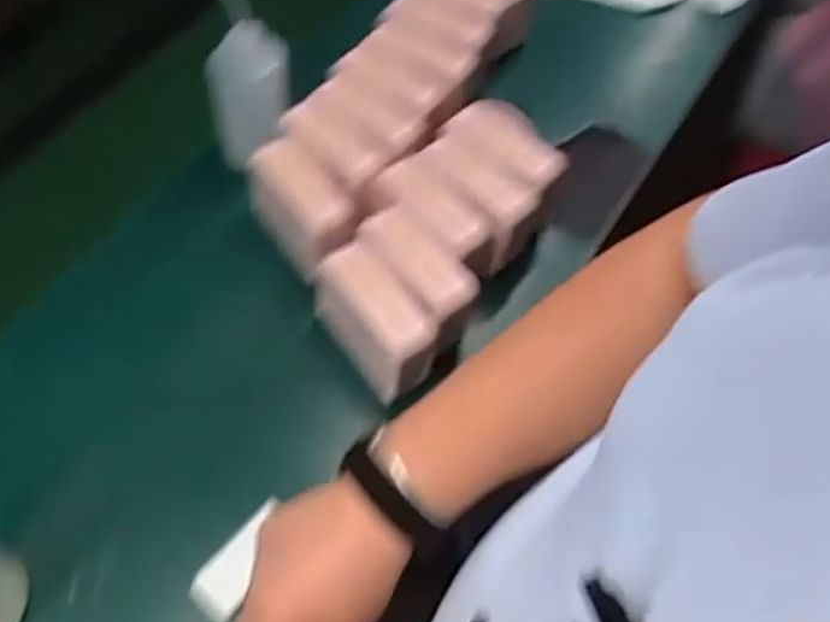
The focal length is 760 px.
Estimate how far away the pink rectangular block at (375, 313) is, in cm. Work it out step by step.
Edge pixels: (327, 257), (421, 381)
Real size ≈ 14.6 cm
Size in pixels = sqrt((421 - 327)^2 + (381 - 257)^2) = 156 px
Distance from the camera = focal length * real size / size in pixels = 760 * 14.6 / 156 = 71.1 cm
